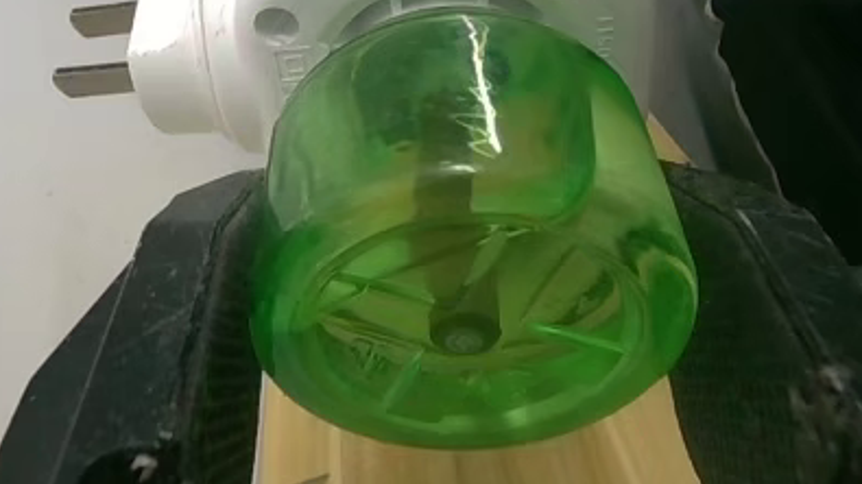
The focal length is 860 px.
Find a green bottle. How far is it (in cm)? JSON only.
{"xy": [476, 280], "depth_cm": 7.8}
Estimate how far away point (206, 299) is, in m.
0.07
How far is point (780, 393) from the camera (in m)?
0.07
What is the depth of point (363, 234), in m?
0.07
